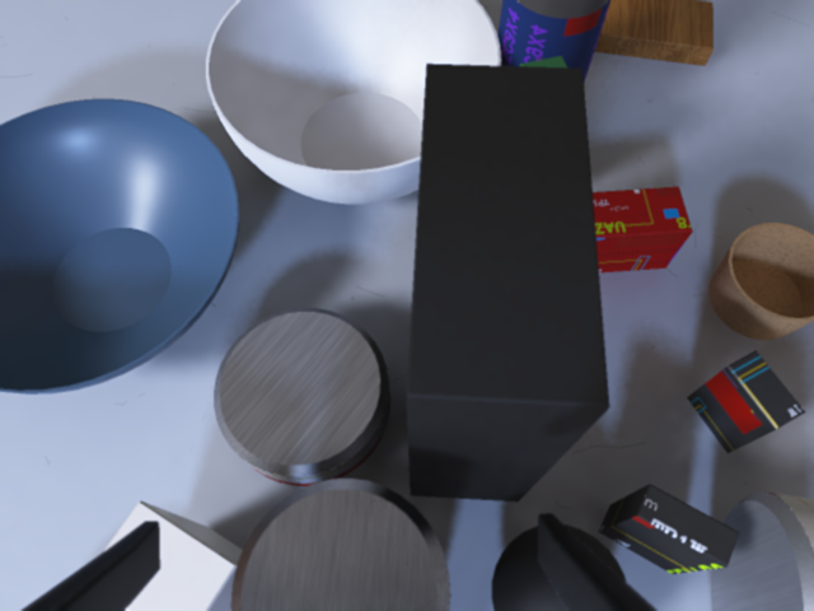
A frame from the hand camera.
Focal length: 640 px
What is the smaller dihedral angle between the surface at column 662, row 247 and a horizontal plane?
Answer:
90°
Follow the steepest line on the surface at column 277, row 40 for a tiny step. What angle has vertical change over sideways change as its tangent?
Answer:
64°
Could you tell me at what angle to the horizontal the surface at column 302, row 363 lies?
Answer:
0°
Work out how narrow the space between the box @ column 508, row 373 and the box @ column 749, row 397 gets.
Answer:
8.9 centimeters
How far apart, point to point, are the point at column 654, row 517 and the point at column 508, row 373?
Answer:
12.9 centimeters
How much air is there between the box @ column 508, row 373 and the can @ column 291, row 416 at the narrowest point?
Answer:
1.3 centimeters
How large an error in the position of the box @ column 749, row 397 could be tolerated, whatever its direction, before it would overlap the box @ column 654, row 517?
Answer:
5.3 centimeters
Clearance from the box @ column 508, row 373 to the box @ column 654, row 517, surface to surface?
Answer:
4.0 centimeters
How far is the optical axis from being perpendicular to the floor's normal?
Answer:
65°
